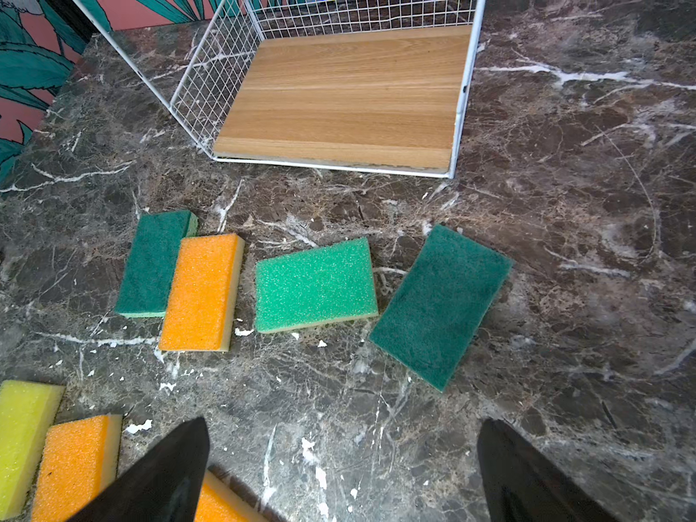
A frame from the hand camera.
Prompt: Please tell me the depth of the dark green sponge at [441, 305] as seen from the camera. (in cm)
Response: Somewhere near 24.2 cm.

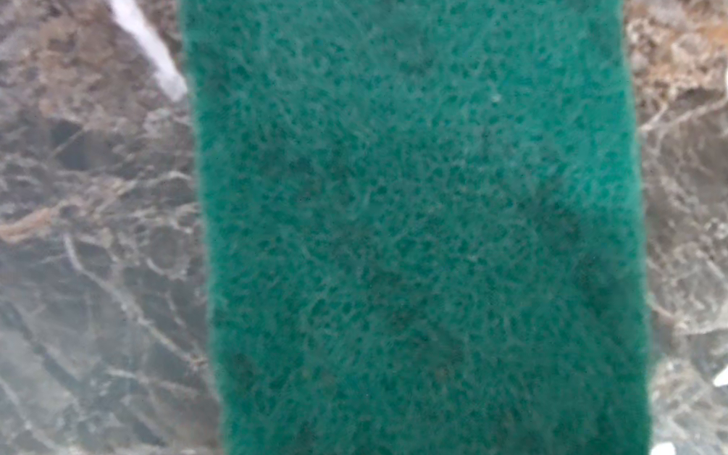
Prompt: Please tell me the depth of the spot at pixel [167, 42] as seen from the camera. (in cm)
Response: Somewhere near 10.2 cm.

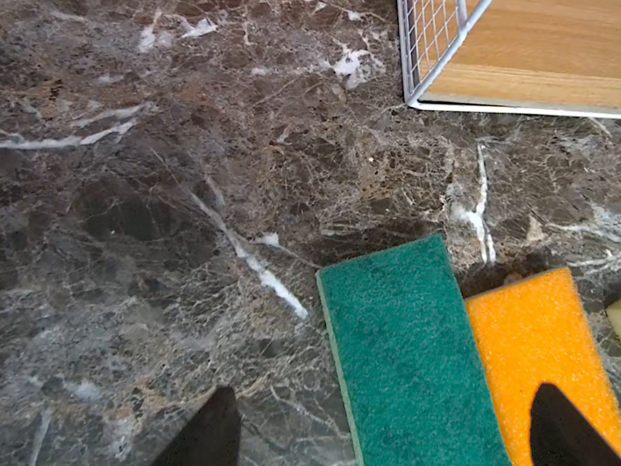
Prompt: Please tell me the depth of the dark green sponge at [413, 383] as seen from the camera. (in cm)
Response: Somewhere near 22.5 cm.

